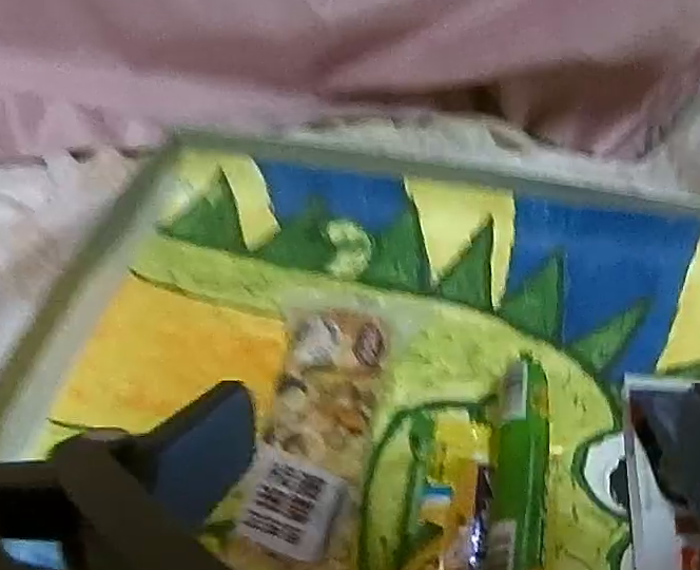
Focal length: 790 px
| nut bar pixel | (317, 422) |
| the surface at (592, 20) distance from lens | 42.9cm. |
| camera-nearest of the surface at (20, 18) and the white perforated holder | No white perforated holder in this image. |
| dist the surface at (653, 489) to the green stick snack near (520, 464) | 5.8cm. |
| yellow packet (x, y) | (449, 517) |
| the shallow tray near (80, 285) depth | 31.8cm. |
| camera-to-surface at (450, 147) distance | 51.2cm. |
